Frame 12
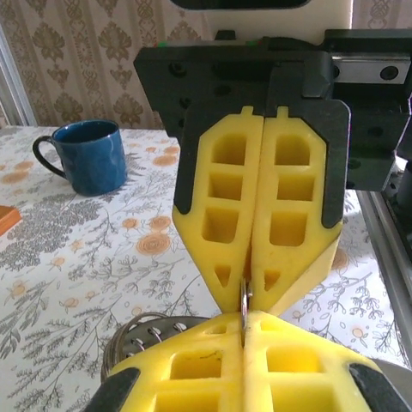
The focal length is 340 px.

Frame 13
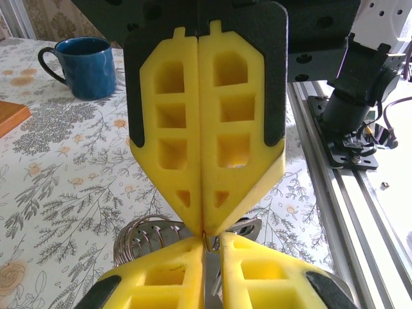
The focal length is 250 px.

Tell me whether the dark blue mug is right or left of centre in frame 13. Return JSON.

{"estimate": "left"}

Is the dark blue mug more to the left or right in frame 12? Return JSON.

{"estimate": "left"}

